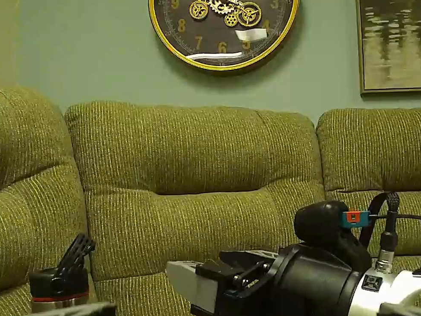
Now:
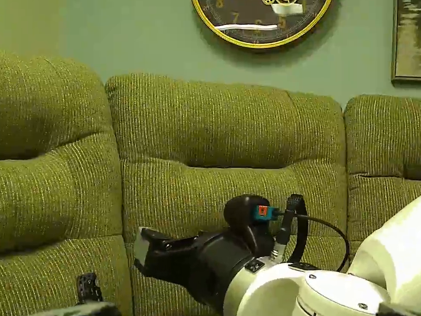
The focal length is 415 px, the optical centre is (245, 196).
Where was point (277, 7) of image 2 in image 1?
[240, 28]
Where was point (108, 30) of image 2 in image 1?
[68, 62]
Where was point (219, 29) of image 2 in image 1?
[182, 54]
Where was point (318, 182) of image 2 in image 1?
[295, 201]
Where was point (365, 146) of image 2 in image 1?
[341, 161]
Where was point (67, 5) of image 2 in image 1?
[25, 38]
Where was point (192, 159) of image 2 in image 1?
[161, 187]
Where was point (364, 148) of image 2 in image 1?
[340, 164]
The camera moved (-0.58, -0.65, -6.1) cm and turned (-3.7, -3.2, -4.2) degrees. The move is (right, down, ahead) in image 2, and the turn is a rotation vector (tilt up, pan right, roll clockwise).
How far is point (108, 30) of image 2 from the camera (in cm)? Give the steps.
In image 1: (68, 62)
Lens distortion: too large to triangulate
Depth by eye: about 177.8 cm
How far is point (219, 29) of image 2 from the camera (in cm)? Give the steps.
In image 1: (182, 54)
Lens distortion: small
With the camera's turn undone = (182, 54) rotated by (3.7, 3.2, 4.2) degrees = (216, 21)
Disparity in y = 21 - 29 = -8 px, too small to triangulate
Depth by eye: about 166.0 cm
